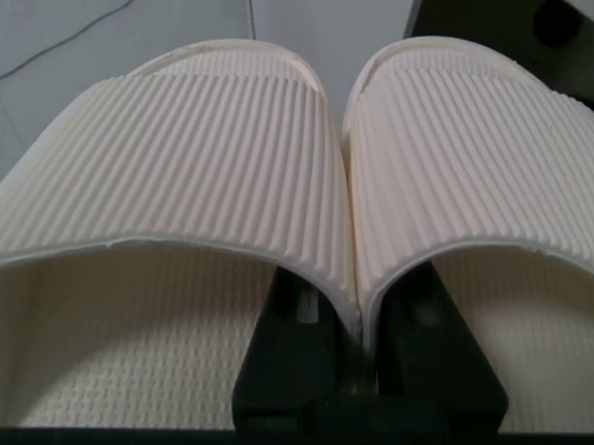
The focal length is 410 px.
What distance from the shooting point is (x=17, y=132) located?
1063 millimetres

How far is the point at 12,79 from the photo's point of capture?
1132 millimetres

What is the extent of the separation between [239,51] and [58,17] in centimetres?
133.5

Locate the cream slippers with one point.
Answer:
[210,161]

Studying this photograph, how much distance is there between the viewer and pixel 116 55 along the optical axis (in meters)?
1.140

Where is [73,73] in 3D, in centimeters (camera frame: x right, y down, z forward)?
(-61.1, -40.9, 112.3)

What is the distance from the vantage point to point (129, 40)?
116.0 cm

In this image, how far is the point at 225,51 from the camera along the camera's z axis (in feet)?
0.647

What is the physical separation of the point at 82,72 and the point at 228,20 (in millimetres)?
427

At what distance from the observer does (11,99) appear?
1.107 metres

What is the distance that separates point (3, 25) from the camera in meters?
1.228

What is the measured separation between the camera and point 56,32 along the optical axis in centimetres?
119.6

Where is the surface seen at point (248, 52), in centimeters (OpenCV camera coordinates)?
(-2.4, -8.3, 19.6)
